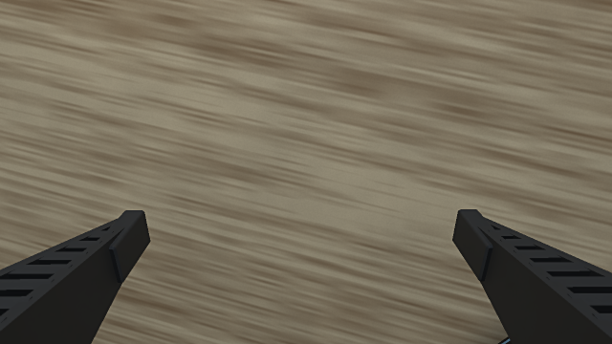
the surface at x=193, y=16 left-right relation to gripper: left
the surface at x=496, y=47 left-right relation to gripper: right
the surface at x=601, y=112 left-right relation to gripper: right
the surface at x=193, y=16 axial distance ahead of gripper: 5.6 inches
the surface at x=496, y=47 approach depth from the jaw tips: 4.4 inches
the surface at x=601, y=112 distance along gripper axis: 3.8 inches
